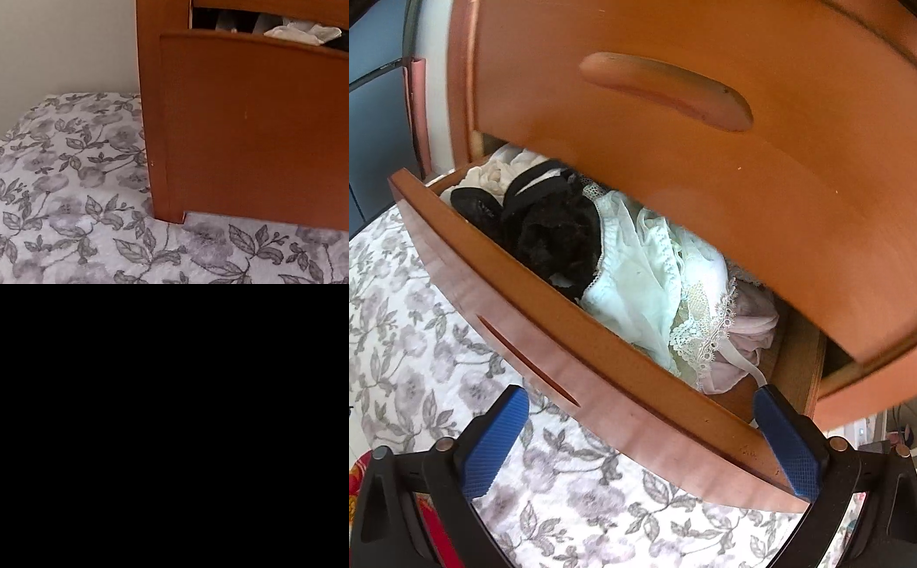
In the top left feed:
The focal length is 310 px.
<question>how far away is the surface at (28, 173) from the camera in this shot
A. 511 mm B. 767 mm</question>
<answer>A.</answer>
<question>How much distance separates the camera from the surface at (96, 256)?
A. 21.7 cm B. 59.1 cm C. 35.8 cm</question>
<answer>C.</answer>
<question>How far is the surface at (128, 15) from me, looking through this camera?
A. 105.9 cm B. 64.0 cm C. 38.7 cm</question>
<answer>B.</answer>
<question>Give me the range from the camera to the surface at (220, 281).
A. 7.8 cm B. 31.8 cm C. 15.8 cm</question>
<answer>B.</answer>
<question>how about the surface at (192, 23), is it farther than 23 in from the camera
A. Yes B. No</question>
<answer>B.</answer>
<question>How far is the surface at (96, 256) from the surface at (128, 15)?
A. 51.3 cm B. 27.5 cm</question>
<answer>A.</answer>
